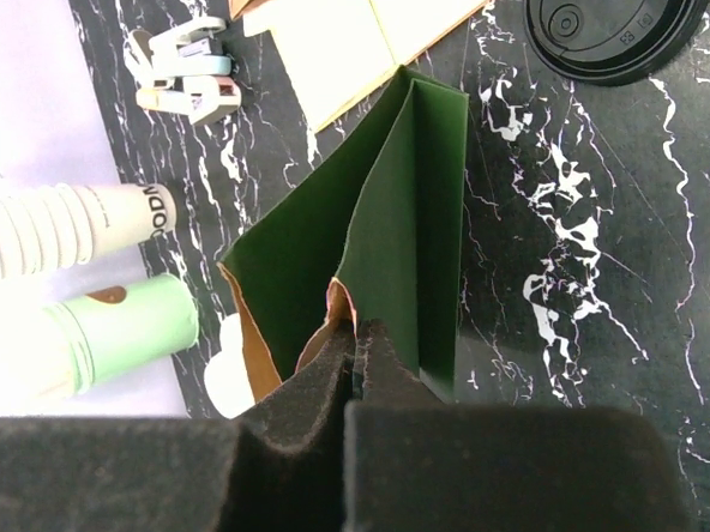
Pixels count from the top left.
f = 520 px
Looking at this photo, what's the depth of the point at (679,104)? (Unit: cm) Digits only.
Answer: 27.1
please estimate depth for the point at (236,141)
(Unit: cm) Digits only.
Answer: 53.7
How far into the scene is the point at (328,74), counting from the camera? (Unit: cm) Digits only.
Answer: 42.6
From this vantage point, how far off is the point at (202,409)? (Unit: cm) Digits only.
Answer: 74.4
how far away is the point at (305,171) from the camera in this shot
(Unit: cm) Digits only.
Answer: 48.0
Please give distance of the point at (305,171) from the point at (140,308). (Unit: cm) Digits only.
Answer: 29.8
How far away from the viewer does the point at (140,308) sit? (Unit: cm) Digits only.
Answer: 63.9
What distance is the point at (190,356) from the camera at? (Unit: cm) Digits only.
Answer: 72.5
